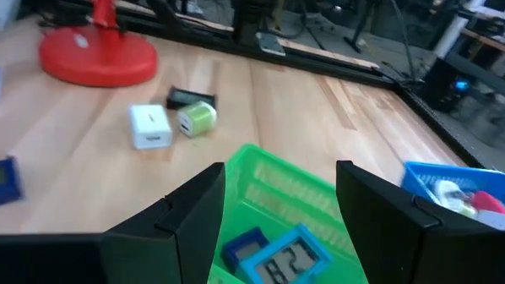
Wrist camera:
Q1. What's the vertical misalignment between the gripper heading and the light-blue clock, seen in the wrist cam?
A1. 10.0 centimeters down.

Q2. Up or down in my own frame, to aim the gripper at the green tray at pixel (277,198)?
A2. Down.

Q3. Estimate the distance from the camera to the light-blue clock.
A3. 19.5 centimeters.

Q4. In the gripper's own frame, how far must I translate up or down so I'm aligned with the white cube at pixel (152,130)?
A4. 4.2 centimeters down.

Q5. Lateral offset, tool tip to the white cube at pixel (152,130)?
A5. 11.9 centimeters to the left.

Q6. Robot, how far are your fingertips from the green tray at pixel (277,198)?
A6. 14.4 centimeters.

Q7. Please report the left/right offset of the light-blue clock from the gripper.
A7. 1.2 centimeters to the right.

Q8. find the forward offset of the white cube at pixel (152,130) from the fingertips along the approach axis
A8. 16.0 centimeters.

